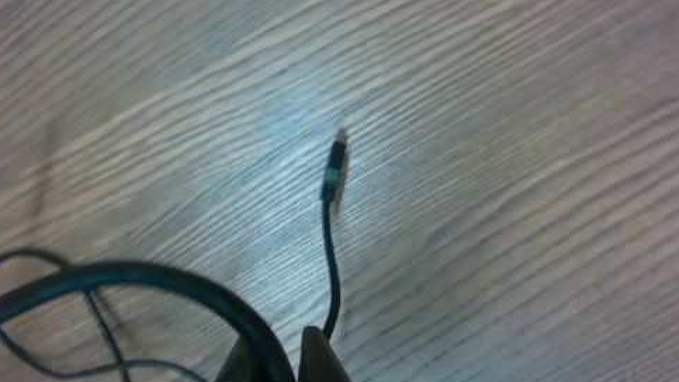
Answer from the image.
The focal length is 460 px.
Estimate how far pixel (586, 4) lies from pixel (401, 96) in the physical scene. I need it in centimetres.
Approximately 12.4 centimetres
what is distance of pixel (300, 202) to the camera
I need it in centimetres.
Approximately 28.5 centimetres
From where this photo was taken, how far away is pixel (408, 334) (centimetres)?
Approximately 28.1 centimetres
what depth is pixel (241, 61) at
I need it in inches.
Approximately 11.4 inches
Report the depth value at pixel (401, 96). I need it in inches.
Approximately 11.3 inches
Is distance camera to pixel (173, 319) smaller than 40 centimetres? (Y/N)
Y
